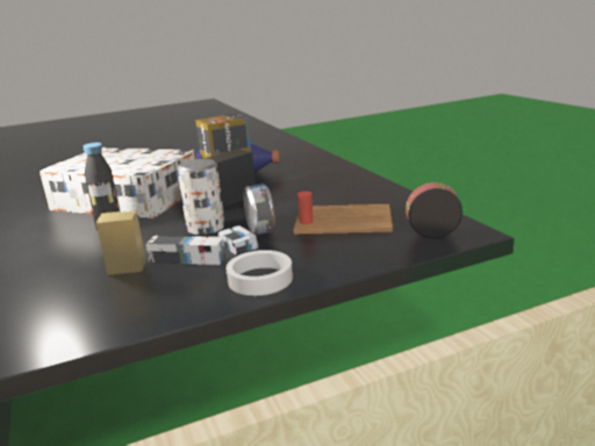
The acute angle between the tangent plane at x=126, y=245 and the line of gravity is 0 degrees.
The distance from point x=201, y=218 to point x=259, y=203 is 0.115 m.
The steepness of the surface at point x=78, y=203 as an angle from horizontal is 90 degrees.
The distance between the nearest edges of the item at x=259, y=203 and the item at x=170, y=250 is 0.067 m.
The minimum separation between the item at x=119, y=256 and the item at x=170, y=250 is 0.007 m.
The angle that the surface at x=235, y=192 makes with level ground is 90 degrees.
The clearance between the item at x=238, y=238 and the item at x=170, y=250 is 0.016 m.
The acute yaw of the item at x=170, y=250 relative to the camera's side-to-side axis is 11 degrees.
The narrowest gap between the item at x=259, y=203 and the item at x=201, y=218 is 0.039 m.
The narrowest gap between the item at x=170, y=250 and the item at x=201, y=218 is 0.076 m.
